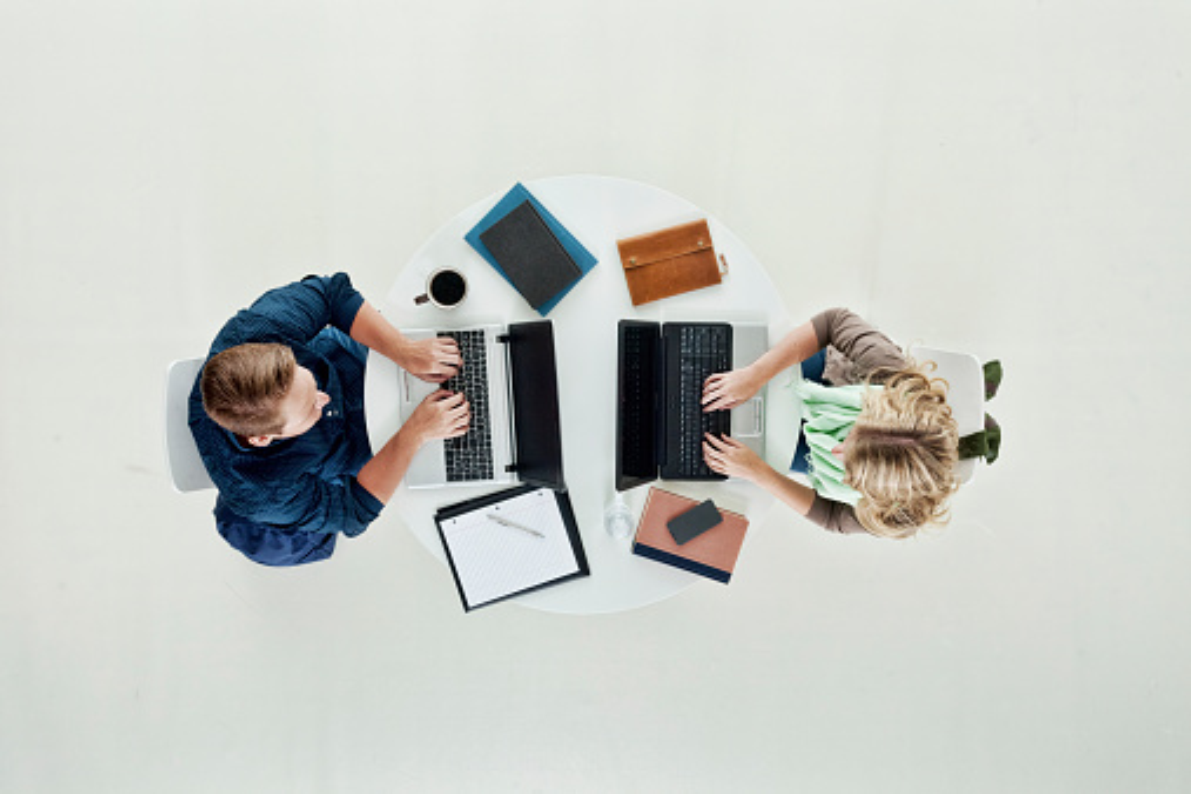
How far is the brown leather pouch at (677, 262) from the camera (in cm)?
161.3
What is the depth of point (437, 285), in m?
1.573
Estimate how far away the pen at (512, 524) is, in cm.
162.1
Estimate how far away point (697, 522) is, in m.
1.617
